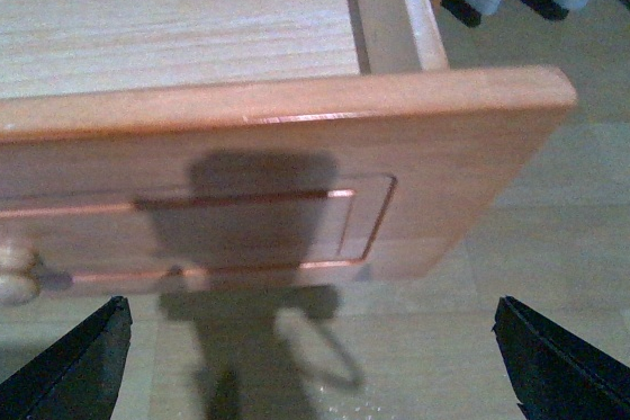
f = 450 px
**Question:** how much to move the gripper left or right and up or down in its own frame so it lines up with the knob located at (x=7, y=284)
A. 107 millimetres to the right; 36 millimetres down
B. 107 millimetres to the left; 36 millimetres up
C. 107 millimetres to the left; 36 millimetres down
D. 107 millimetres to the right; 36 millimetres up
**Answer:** C.

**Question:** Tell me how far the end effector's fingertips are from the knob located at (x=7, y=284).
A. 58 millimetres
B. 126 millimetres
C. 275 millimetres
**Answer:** B.

